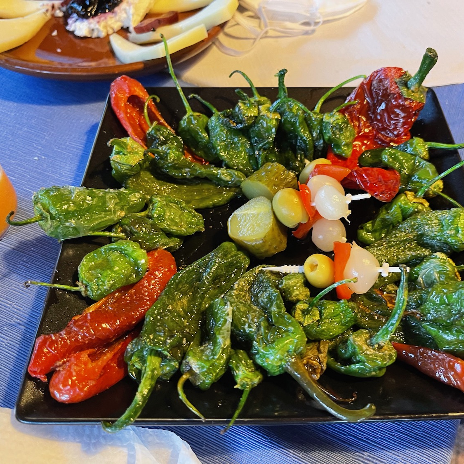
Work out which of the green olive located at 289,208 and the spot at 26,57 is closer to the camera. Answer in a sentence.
Comparing the green olive located at 289,208 with the spot at 26,57, the nearer to the camera is the green olive located at 289,208.
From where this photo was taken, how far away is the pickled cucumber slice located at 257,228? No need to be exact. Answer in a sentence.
The pickled cucumber slice located at 257,228 appears at a camera distance of 0.33 metres.
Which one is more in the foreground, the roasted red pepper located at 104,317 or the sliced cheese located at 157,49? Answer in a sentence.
Comparing the roasted red pepper located at 104,317 and the sliced cheese located at 157,49, the smaller distance from the camera belongs to the roasted red pepper.
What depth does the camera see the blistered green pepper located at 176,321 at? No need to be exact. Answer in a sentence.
The blistered green pepper located at 176,321 is at a depth of 0.29 metres.
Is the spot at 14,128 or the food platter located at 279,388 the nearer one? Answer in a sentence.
Of the spot at 14,128 and the food platter located at 279,388, nearest the camera position is the food platter located at 279,388.
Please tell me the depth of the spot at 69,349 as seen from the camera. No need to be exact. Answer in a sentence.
The camera sees the spot at 69,349 at a depth of 0.28 metres.
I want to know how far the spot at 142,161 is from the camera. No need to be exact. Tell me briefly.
The spot at 142,161 sits 0.35 metres from the camera.
